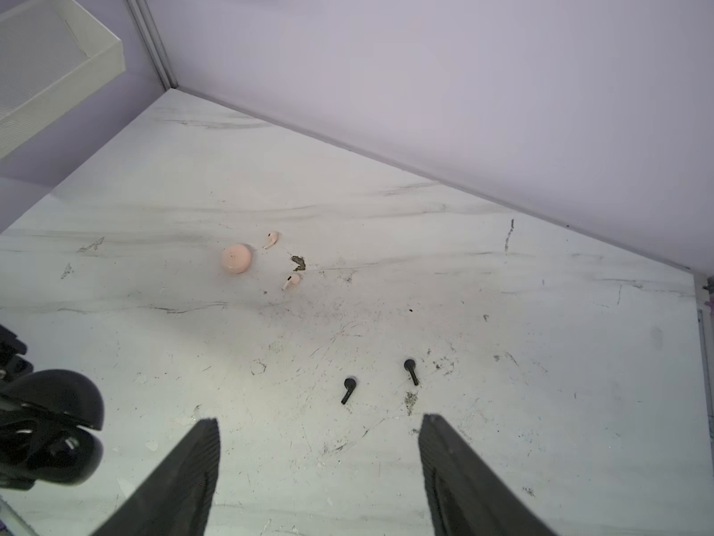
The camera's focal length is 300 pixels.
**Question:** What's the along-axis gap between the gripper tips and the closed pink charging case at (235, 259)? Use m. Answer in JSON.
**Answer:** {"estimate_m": 0.38}

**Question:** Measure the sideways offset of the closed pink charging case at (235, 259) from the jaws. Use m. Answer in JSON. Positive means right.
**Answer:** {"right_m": -0.14}

